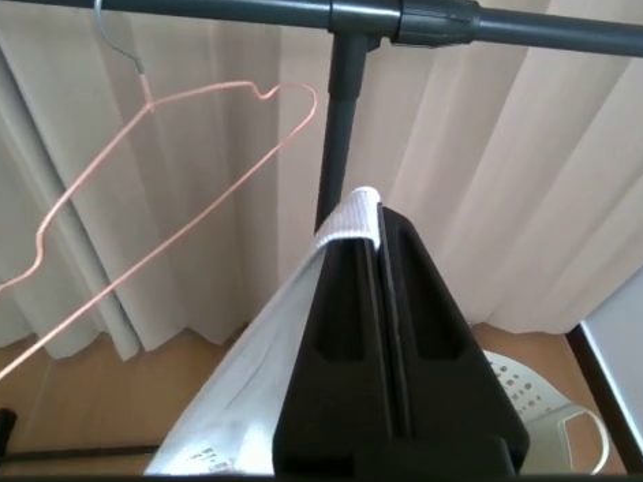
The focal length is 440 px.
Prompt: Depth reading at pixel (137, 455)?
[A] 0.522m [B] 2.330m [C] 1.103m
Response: C

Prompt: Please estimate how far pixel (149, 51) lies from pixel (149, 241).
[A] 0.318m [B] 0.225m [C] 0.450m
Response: C

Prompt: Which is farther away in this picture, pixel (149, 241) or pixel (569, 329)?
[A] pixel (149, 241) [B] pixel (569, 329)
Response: B

